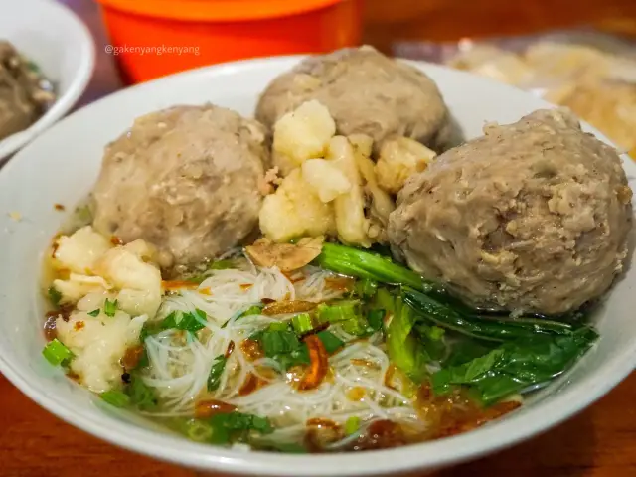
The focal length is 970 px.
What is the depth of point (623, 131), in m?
0.391
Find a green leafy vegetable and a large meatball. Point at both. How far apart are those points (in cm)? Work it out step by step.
Green leafy vegetable: at (482, 324), depth ~ 27.8 cm
Large meatball: at (520, 216), depth ~ 25.4 cm
Offset in the image plane ~ 3.1 cm
Depth offset = 27.8 - 25.4 = 2.4 cm
Straight-line distance = sqrt(offset in the image plane**2 + depth offset**2) = sqrt(3.1**2 + 2.4**2) = 3.9 cm
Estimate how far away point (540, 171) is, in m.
0.255
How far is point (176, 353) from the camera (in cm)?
28.7
